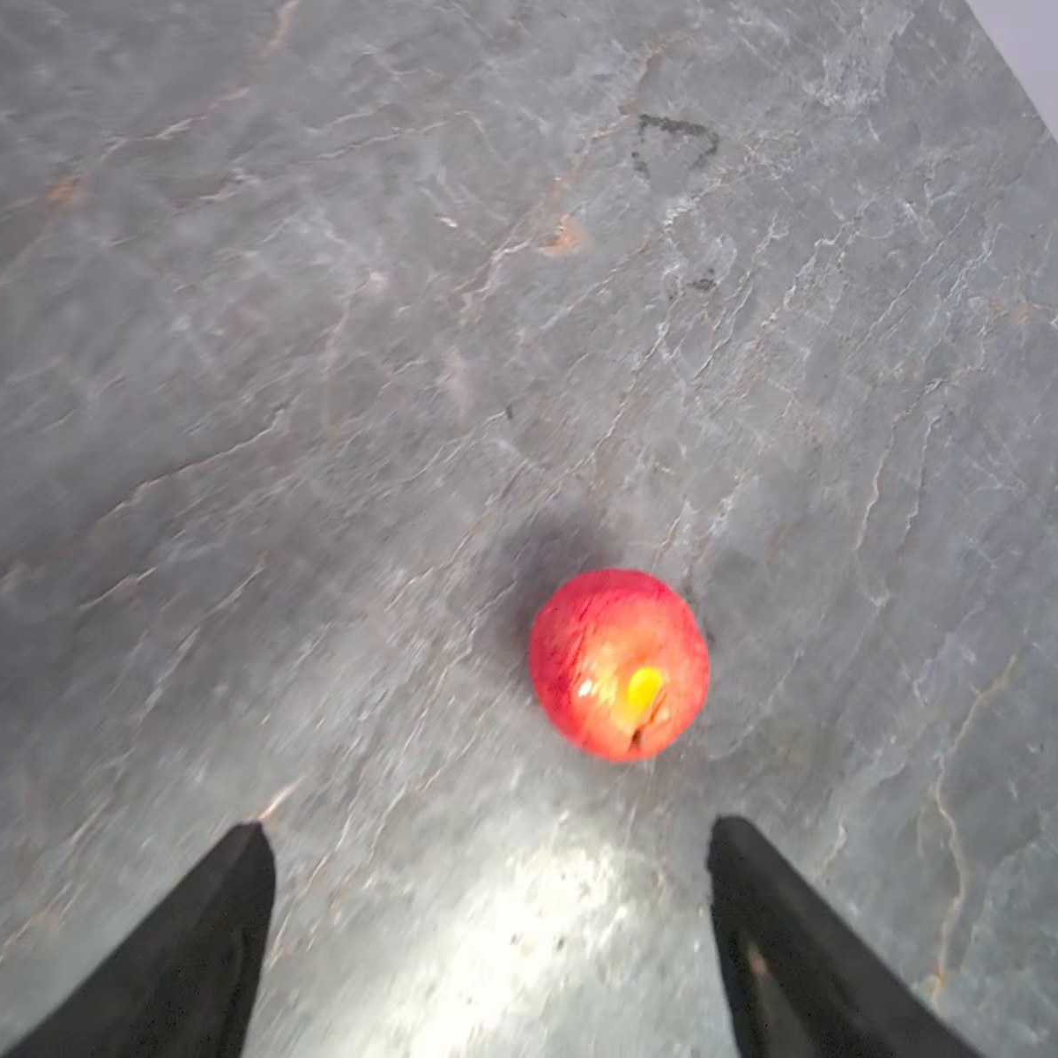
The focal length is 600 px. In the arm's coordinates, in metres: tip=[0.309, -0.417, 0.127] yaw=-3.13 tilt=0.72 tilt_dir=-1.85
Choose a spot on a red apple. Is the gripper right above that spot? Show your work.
Red apple: at (618, 655)
Going straight down, the gripper lands at: (390, 759)
Error right in the picture: about 0.059 m
Error up in the picture: about 0.030 m
Picture right, in the arm's axes = (cos(yaw), sin(yaw)) = (cos(-3.13), sin(-3.13)) = (-1.000, -0.012)
Picture up, in the arm's axes = (-sin(yaw), cos(yaw)) = (0.012, -1.000)
Move = error right * picture right + error up * picture up = 0.059 * (-1.000, -0.012) + 0.030 * (0.012, -1.000) = (-0.059, -0.031) m
Goal = tip + move = (0.309, -0.417) + (-0.059, -0.031) = (0.250, -0.448) m
Length of the move = sqrt((-0.059)^2 + (-0.031)^2) = 0.067 m
Lined up (within 0.02 m)? 0.067 >= 0.02, so no
